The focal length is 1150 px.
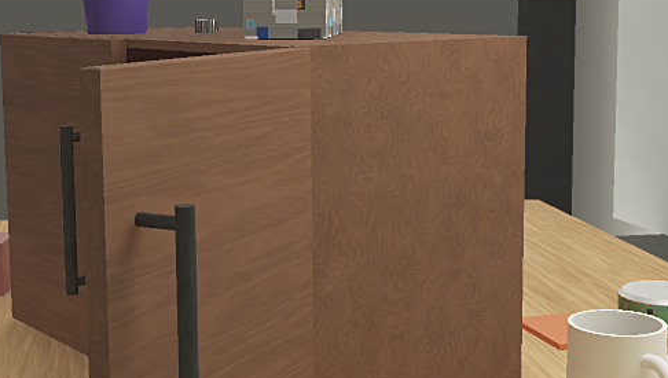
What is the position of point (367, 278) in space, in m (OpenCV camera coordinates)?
(0.025, 0.065, 0.849)

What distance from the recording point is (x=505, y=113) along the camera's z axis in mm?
921

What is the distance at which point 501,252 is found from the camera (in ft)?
3.079

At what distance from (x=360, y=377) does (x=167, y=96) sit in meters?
0.316

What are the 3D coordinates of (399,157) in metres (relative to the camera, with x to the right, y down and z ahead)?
(0.048, -0.023, 0.854)

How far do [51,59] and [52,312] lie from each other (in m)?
0.242

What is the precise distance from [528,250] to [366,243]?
673mm

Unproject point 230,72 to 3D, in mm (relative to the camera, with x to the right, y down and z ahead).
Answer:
(-62, -70, 687)

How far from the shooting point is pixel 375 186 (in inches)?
33.17

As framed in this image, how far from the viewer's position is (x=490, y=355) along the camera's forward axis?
3.102 ft

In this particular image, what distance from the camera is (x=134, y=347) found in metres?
0.620

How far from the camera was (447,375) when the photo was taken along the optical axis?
916mm

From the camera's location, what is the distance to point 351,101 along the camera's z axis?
81.7cm

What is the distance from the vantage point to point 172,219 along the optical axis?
23.68 inches

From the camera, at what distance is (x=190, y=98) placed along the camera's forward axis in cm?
65.0
